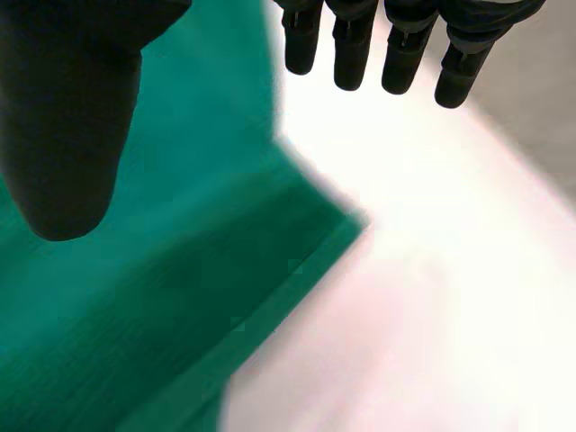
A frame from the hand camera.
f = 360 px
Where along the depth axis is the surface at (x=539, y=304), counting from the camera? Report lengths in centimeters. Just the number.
35.0
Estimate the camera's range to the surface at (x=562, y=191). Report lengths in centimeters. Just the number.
57.3
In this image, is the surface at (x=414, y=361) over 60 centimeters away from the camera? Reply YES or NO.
NO
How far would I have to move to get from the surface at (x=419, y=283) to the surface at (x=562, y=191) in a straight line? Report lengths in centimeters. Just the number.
45.1
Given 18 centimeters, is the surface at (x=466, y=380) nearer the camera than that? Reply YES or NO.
NO
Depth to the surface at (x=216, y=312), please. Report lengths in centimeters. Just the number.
20.7
